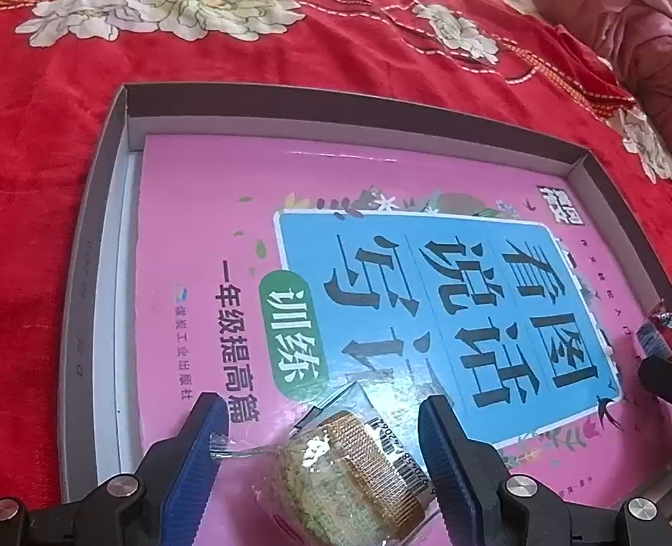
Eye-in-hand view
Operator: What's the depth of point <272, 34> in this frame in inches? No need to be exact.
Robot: 10 inches
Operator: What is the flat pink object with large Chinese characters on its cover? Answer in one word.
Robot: Book
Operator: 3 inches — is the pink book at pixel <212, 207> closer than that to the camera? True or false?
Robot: false
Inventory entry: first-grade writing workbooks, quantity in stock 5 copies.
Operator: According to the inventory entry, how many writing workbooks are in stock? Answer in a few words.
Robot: 5 copies
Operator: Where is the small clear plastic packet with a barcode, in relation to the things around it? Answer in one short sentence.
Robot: The packet is between the gripper's jaws, above the pink cover.
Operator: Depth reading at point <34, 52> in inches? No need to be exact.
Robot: 7 inches
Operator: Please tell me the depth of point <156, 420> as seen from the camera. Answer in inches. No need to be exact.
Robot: 5 inches
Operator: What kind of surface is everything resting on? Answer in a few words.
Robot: A red cloth with a floral pattern
